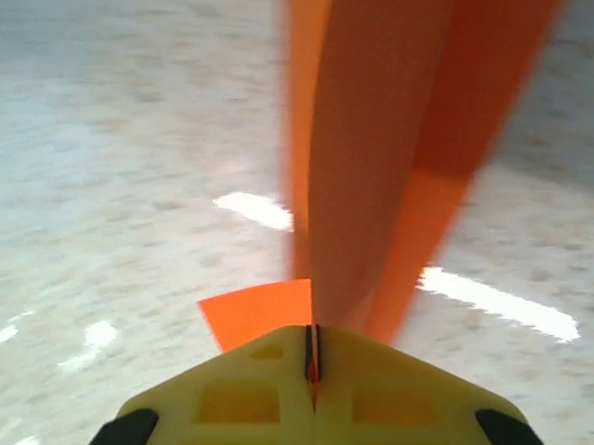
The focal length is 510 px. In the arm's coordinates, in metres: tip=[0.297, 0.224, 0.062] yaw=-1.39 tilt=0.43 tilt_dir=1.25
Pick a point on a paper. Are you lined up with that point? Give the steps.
Paper: at (397, 83)
Going straight down, the gripper lands at: (384, 247)
Gap right in the image ≈ 0.002 m
Gap up in the image ≈ 0.044 m
Image right, in the arm's axes = (cos(yaw), sin(yaw)) = (cos(-1.39), sin(-1.39)) = (0.180, -0.984)
Image up, in the arm's axes = (-sin(yaw), cos(yaw)) = (0.984, 0.180)
Move = gap right × image right + gap up × image up = 0.002 × (0.180, -0.984) + 0.044 × (0.984, 0.180) = (0.044, 0.006) m
Goal = tip + move = (0.297, 0.224) + (0.044, 0.006) = (0.341, 0.230) m
Distance to move = √(0.044² + 0.006²) = 0.044 m
Lined up (within 0.02 m)? 0.044 ≥ 0.02, so no
